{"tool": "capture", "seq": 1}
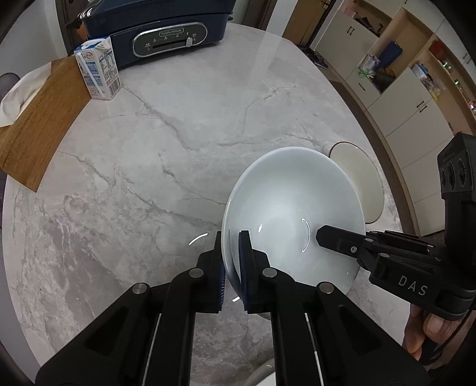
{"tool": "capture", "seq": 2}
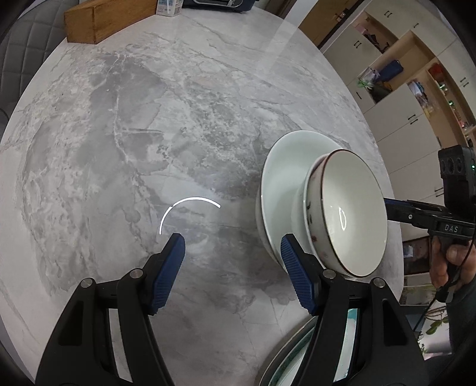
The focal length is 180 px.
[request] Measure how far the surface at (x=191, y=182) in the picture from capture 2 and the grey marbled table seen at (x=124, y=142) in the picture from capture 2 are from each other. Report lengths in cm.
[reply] 8.7 cm
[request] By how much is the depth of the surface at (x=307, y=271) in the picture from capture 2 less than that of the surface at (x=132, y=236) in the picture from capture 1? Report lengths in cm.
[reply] 10.9 cm
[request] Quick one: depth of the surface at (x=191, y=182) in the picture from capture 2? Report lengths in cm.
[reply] 18.1 cm
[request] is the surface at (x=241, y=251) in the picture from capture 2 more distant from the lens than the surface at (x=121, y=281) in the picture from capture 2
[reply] yes
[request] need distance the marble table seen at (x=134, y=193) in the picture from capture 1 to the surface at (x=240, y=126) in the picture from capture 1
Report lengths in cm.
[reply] 17.8 cm
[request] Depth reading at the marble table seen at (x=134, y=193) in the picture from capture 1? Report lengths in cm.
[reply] 20.3 cm
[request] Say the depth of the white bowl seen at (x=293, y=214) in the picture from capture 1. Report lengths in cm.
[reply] 15.7 cm
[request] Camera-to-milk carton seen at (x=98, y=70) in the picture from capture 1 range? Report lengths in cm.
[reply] 17.5 cm
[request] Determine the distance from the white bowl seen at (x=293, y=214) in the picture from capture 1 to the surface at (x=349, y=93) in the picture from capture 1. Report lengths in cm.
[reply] 275.1 cm
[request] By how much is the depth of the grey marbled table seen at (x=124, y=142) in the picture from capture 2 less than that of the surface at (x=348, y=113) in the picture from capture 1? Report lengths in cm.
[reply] 19.1 cm
